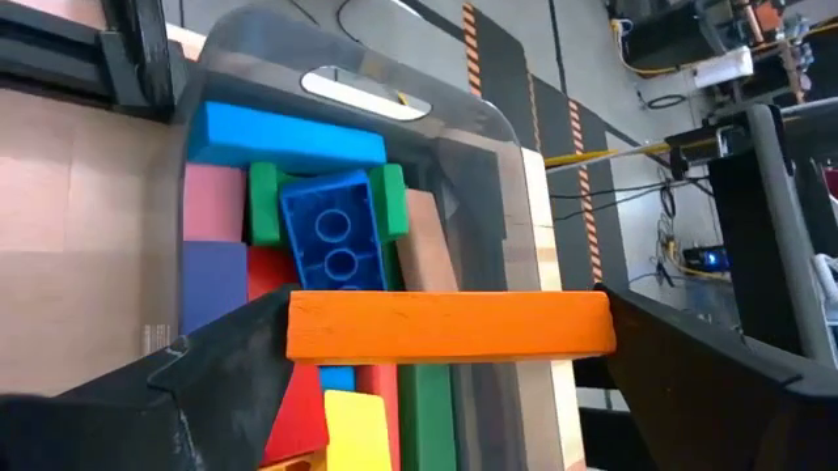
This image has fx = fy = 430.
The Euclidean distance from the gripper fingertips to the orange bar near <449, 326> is two centimetres.
